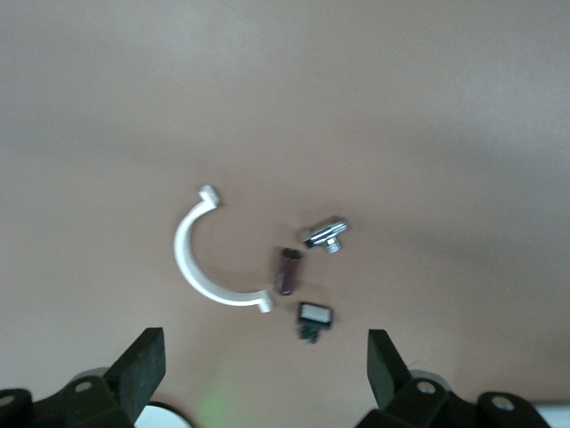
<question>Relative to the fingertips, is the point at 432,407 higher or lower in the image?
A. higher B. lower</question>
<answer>B</answer>
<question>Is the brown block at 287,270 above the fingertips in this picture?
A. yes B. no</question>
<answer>A</answer>
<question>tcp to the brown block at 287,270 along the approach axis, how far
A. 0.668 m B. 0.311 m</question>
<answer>B</answer>
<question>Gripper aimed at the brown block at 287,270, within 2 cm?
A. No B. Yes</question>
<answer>A</answer>
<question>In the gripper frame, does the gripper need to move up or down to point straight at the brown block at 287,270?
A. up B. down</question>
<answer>B</answer>
